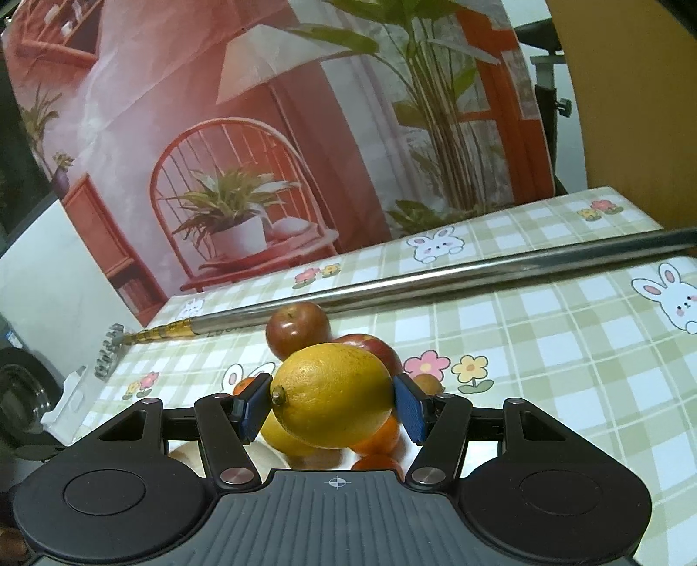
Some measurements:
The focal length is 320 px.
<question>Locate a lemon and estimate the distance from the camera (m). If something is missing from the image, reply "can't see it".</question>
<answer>(332,395), 0.126 m</answer>
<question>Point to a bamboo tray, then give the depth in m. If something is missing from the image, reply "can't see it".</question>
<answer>can't see it</answer>
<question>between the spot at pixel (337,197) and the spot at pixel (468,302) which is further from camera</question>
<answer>the spot at pixel (337,197)</answer>
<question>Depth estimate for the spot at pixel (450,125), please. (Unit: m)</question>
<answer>0.529 m</answer>
